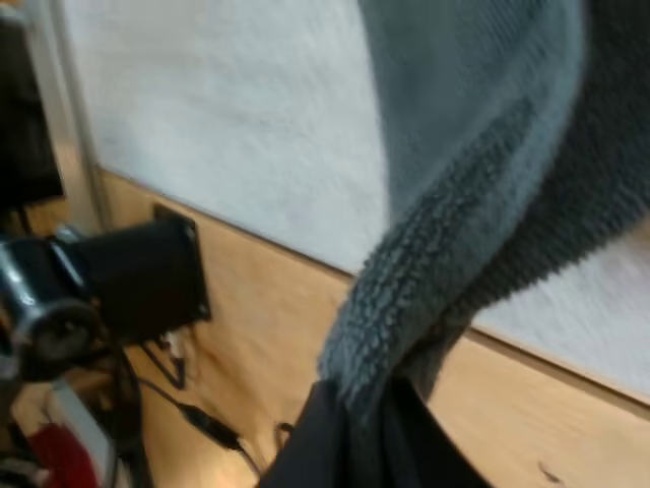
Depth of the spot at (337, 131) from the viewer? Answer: about 33.6 cm
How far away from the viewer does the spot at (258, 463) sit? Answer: about 59.0 cm
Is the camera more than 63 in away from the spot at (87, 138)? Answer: no
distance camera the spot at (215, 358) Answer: about 59.4 cm
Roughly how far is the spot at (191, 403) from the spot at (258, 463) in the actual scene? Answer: about 13.9 cm
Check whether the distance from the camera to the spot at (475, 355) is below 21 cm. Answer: no
